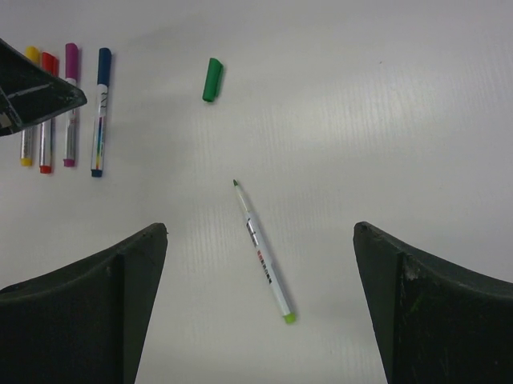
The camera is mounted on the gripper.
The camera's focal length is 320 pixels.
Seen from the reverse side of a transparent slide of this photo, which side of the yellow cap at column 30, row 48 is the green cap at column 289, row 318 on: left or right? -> Left
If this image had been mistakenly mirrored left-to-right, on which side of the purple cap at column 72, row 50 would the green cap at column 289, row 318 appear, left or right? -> Left
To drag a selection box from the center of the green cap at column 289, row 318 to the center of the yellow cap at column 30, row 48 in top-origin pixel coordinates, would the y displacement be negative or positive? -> Negative
